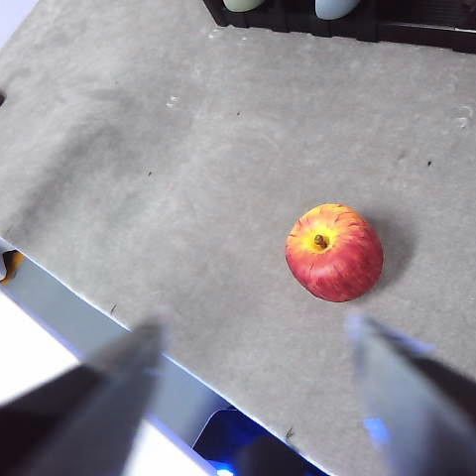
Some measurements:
- Suppose a fan blew on the apple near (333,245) from the side that faces away from the centre of the picture. Which way would it get pushed, right or left?
- left
- If I nudge the apple horizontally to increase its separation from the gripper, does it move left or right?
- right
